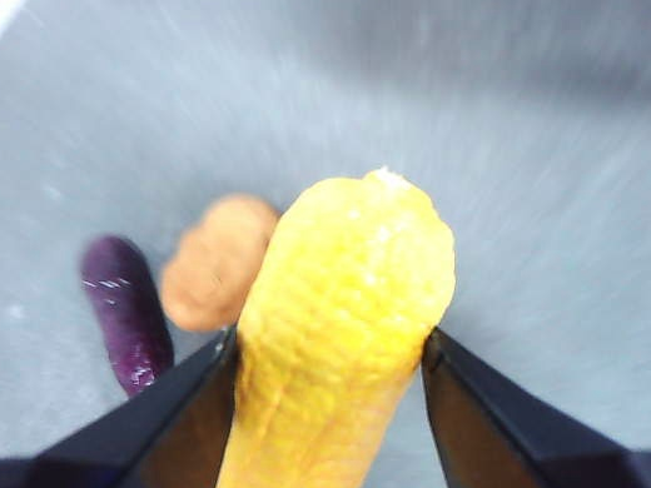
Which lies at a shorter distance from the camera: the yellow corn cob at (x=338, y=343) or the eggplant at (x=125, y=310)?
yellow corn cob
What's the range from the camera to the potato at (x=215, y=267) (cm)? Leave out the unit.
34.6
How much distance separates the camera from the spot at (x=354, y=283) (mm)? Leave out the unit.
106
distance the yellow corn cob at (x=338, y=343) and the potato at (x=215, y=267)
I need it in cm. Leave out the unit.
24.9
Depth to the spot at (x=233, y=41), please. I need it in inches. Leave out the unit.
19.0
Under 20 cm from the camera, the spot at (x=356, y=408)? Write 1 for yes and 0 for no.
1
